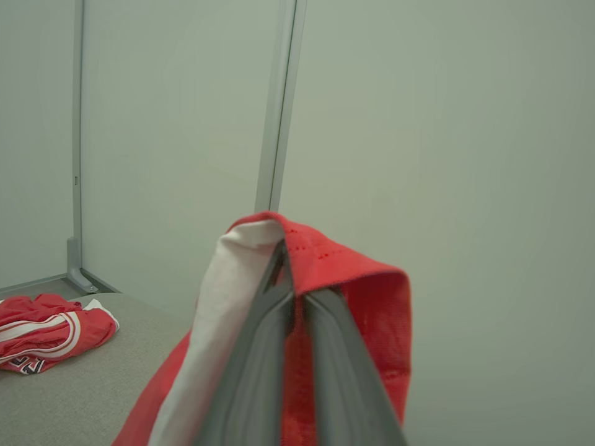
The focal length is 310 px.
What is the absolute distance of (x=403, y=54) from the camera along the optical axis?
56.4 cm

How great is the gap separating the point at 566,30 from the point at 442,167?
10.24 inches

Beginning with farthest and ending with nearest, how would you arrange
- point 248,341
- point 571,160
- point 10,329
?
1. point 571,160
2. point 10,329
3. point 248,341

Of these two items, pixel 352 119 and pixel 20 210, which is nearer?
pixel 352 119

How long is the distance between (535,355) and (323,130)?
56.0 cm

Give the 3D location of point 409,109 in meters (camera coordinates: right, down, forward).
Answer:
(0.206, -0.209, 0.570)

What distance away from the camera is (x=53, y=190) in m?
1.11

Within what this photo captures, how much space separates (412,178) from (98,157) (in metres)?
1.07

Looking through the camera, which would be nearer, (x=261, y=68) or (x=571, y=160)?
(x=571, y=160)

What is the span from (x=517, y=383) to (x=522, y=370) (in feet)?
0.08

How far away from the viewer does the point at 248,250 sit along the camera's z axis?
10.5 cm

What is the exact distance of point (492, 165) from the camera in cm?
51.6

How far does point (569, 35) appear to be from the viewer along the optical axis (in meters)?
0.45

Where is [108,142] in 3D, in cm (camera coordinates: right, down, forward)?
(-65.3, -28.0, 103.3)

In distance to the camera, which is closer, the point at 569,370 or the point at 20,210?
the point at 569,370

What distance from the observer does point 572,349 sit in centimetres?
48.7

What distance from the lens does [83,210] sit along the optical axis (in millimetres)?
1172

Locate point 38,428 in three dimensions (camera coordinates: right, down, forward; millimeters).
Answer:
(-286, 228, 317)

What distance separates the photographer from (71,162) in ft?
3.69

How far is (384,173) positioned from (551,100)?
10.79 inches

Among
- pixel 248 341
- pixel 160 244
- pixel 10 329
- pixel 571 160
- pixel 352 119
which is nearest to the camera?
pixel 248 341

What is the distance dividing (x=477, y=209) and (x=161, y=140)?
83.4cm

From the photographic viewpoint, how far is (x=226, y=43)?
747 mm
